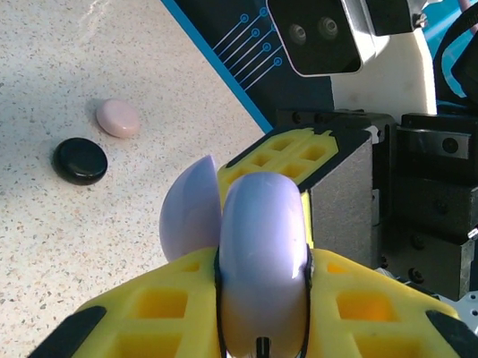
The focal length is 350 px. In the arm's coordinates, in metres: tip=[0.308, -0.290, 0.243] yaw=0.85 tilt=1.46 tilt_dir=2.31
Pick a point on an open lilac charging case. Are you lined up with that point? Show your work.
Open lilac charging case: at (260, 242)
Where the gripper would land if lowered straight down: below the picture
Error right in the picture ≈ -0.018 m
Error up in the picture ≈ -0.009 m (as if seen from straight overhead; perspective puts the point's pixel above the landing spot)
Picture right, in the arm's axes = (cos(yaw), sin(yaw)) = (cos(0.85), sin(0.85)) = (0.660, 0.751)
Picture up, in the arm's axes = (-sin(yaw), cos(yaw)) = (-0.751, 0.660)
Move = error right × picture right + error up × picture up = -0.018 × (0.660, 0.751) + (-0.009) × (-0.751, 0.660) = (-0.005, -0.019) m
Target = tip + move = (0.308, -0.290) + (-0.005, -0.019) = (0.303, -0.309) m
Distance to move = √((-0.005)² + (-0.019)²) = 0.01965 m
Lined up (within 0.02 m)? 0.01965 < 0.02, so yes
